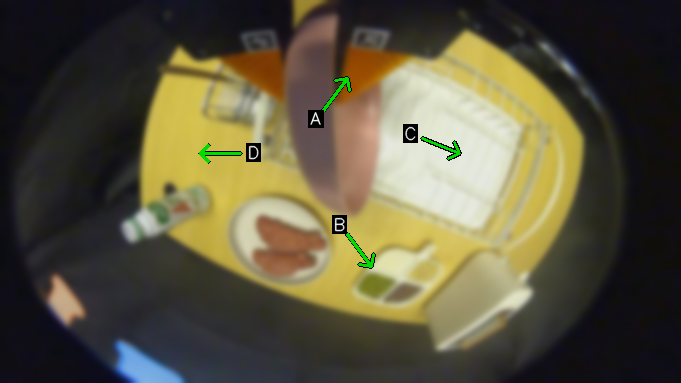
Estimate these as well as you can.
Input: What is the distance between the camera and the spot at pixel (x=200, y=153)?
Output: 32.9 cm
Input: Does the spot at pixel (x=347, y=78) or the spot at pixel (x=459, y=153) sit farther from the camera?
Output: The spot at pixel (x=459, y=153)
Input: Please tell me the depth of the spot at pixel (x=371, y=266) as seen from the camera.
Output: 37.6 cm
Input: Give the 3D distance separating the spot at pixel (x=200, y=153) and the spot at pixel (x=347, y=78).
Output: 36.0 cm
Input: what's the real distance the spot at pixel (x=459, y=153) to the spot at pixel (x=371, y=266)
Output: 28.3 cm
